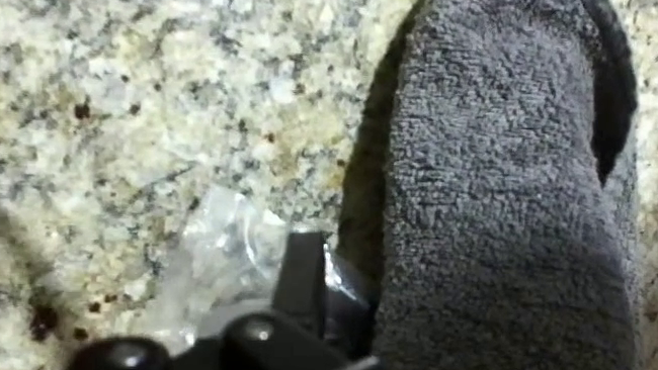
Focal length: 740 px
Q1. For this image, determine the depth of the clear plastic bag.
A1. 25.6cm

